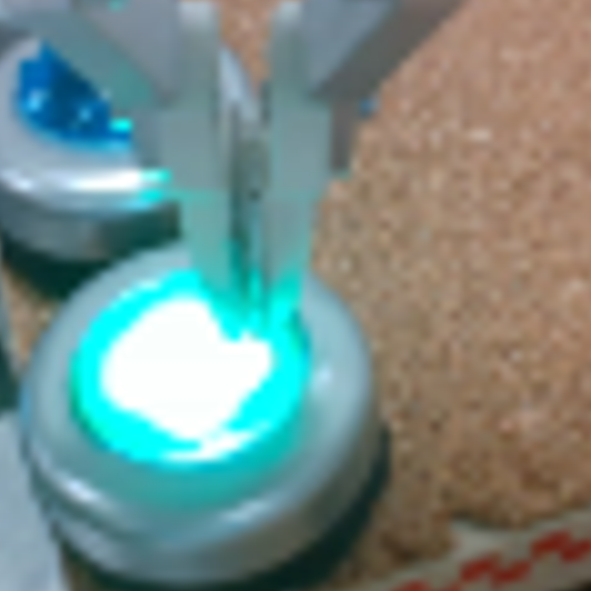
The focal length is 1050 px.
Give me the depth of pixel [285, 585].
It's roughly 20.0 cm from the lens.
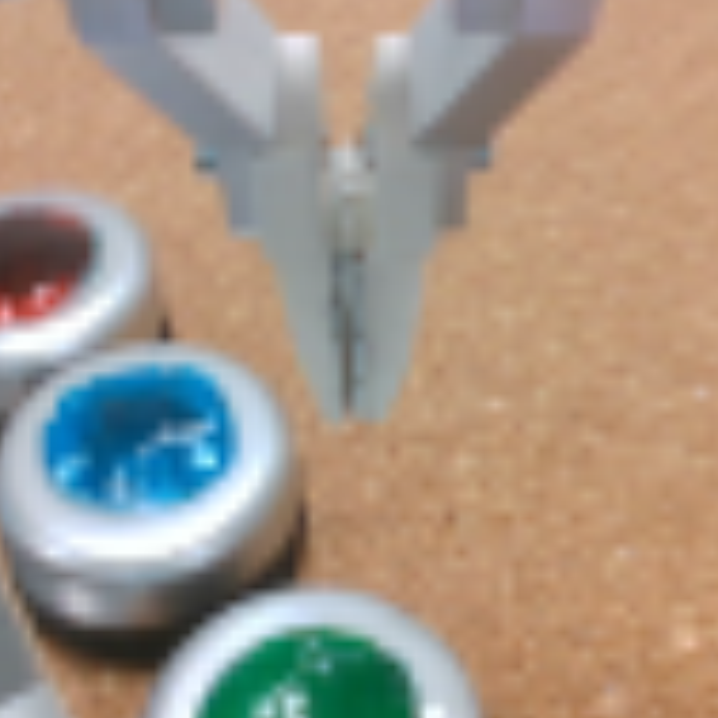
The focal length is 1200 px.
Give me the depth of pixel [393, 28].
It's roughly 45.5 cm from the lens.
